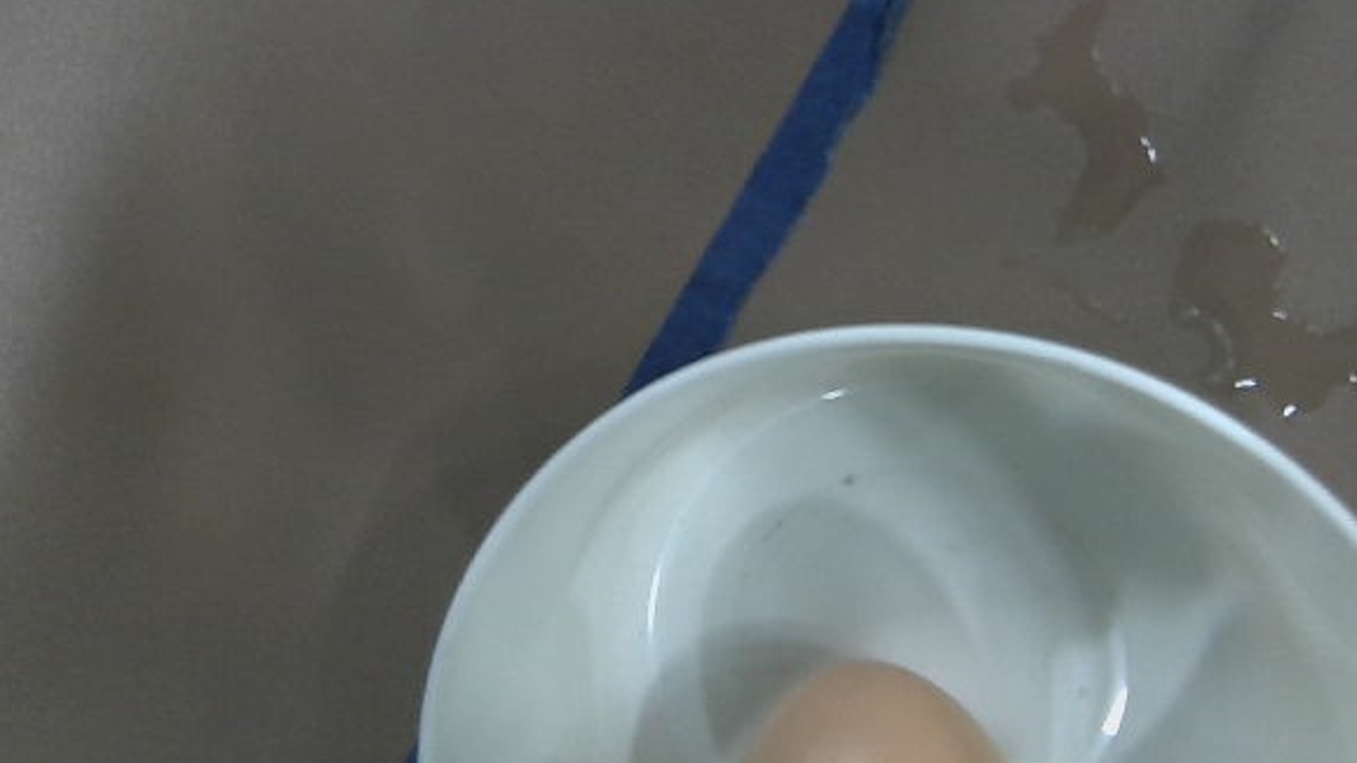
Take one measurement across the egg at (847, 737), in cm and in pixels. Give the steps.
Real size ≈ 3.5 cm
Edge pixels: (754, 737), (989, 737)
Size in pixels = 989 − 754 = 235 px
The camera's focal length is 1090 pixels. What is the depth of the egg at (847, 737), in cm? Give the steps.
Distance = focal length × real size ÷ size in pixels = 1090 × 3.5 ÷ 235 = 16.2 cm
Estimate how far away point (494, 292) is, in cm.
17.5
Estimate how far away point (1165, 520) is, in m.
0.16
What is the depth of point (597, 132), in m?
0.17
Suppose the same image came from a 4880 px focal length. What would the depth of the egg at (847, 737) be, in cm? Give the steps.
Distance = focal length × real size ÷ size in pixels = 4880 × 3.5 ÷ 235 = 72.7 cm
